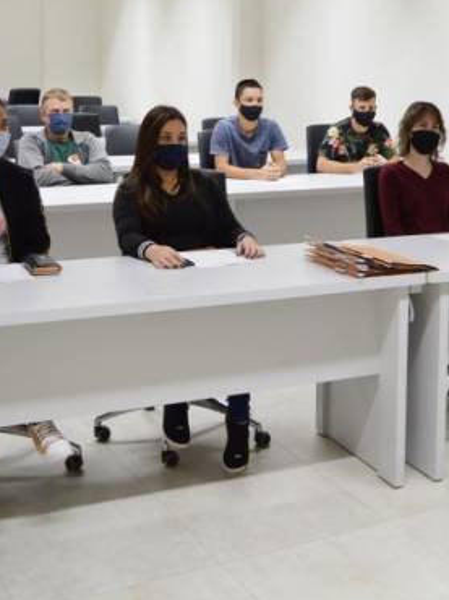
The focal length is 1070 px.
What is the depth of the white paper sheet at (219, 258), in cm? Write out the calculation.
Edges: (189, 262), (249, 259)
Real span ≈ 20.8 cm
Span in pixels = √((249 - 189)² + (262 - 259)²) = 60 px
Depth = focal length · real span / span in pixels = 1070 · 20.8 / 60 = 370.9 cm
